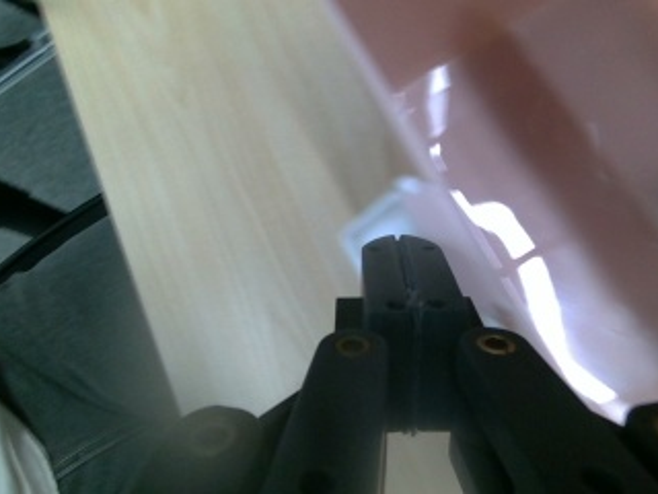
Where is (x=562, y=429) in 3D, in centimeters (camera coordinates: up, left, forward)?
(-2.3, -2.9, 5.3)

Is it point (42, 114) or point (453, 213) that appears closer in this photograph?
point (453, 213)

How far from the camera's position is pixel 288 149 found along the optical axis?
252 mm

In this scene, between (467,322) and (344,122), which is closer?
(467,322)

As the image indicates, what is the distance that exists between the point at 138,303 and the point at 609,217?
12.52 inches

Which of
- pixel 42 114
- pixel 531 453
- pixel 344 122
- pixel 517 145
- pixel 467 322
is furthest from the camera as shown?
pixel 42 114

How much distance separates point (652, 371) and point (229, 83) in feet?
0.870

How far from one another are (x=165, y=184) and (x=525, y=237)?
0.204m

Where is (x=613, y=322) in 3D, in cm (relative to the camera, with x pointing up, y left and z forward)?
(-3.4, -12.9, 19.3)

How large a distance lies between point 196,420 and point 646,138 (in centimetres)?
22.7

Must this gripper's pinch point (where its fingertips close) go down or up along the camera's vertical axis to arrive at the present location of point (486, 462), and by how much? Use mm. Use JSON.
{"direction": "down", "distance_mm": 26}

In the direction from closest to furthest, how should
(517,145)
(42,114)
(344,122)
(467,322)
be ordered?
(467,322)
(517,145)
(344,122)
(42,114)

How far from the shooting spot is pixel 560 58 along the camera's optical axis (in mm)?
214

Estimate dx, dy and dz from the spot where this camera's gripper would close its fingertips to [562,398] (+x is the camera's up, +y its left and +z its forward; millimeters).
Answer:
(-14, -15, -53)

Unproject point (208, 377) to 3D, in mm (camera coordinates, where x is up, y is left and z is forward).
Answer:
(-71, 65, 249)

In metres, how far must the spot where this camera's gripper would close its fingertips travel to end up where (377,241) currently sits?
0.016

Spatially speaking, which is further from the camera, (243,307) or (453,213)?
(243,307)

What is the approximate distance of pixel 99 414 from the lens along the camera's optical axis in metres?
0.354

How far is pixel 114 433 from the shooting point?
35.1 cm

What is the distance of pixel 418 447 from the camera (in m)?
0.214

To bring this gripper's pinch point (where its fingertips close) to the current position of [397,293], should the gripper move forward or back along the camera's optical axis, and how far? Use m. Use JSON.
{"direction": "back", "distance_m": 0.023}

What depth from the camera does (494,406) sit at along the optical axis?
5.9 centimetres

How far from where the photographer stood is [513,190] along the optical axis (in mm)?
213

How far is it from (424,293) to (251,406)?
180 mm

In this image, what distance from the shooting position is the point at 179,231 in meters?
0.265

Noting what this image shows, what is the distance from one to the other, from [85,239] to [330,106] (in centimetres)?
24.7

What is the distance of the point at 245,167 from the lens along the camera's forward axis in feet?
0.847
